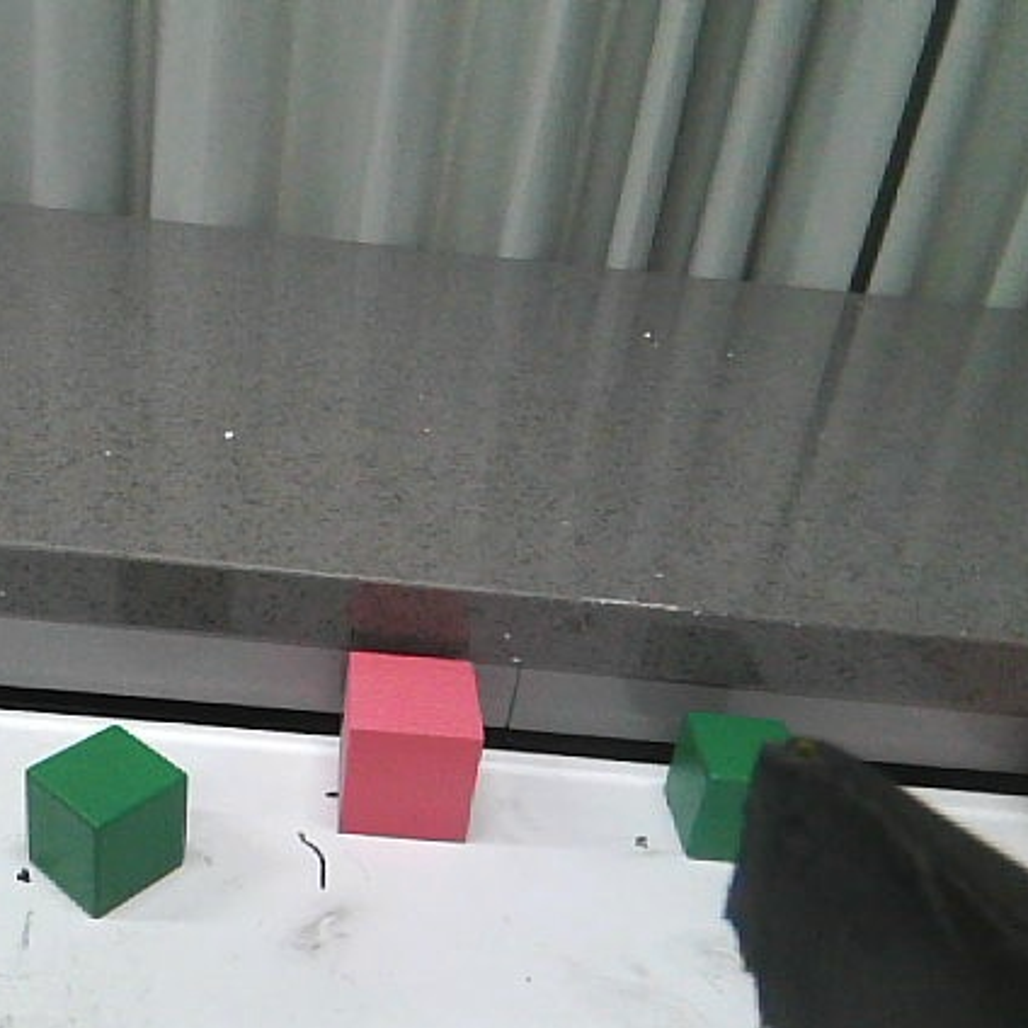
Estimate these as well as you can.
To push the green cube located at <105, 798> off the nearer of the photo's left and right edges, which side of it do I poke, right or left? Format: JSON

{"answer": "right"}

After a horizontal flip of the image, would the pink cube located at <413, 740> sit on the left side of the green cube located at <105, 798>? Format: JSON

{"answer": "yes"}

